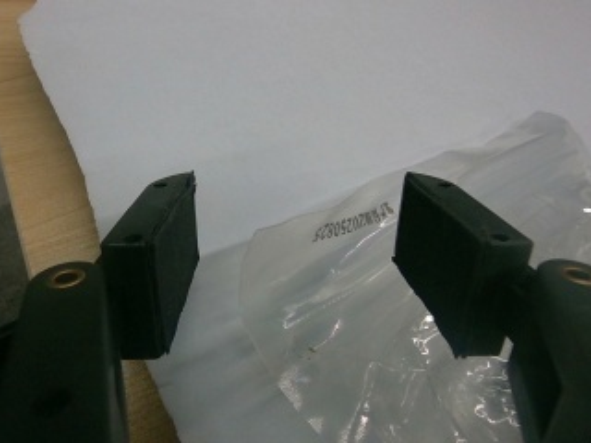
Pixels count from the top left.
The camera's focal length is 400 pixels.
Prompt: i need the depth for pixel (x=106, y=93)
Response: 13.5 centimeters

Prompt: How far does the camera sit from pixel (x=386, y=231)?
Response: 13.0 centimeters

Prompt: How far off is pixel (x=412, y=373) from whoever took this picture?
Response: 10.3 centimeters

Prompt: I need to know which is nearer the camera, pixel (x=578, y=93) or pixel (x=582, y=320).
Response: pixel (x=582, y=320)

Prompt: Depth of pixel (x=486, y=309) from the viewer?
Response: 8.2 centimeters

